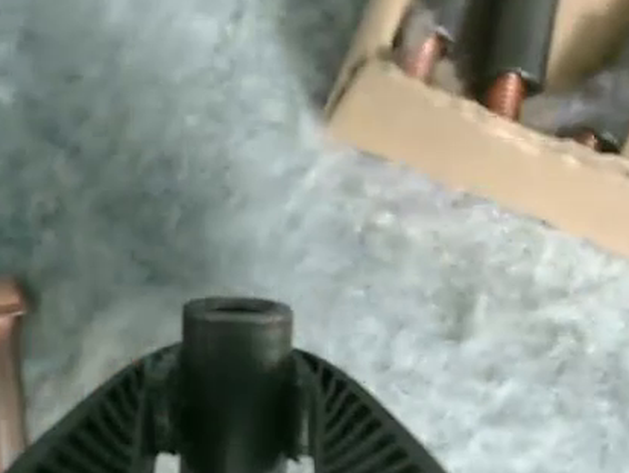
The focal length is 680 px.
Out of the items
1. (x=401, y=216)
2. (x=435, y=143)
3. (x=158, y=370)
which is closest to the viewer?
(x=158, y=370)

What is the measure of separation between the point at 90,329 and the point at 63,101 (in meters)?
0.056

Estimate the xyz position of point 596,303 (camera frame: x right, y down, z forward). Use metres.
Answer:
(0.071, 0.017, 0.178)

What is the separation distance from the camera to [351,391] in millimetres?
108

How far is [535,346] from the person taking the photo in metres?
0.173

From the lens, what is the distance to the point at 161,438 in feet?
0.336

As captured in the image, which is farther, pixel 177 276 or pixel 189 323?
pixel 177 276

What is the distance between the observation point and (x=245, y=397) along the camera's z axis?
104 millimetres

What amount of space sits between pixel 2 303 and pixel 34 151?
38 millimetres

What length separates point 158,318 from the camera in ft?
0.521

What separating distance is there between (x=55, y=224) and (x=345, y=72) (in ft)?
0.249

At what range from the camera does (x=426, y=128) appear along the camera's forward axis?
14.5cm

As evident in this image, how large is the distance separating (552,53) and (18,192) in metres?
0.142

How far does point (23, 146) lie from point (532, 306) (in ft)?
0.428

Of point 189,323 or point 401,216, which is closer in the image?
point 189,323

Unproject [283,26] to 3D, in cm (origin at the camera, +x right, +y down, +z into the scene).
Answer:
(-0.8, -5.4, 17.7)

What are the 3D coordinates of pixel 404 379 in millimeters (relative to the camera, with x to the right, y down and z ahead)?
(22, 34, 166)

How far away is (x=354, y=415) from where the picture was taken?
104 millimetres

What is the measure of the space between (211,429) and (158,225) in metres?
0.070

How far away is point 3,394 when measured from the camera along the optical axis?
0.145m

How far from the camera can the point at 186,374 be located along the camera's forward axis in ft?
0.348

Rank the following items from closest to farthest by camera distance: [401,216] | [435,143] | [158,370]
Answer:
[158,370], [435,143], [401,216]
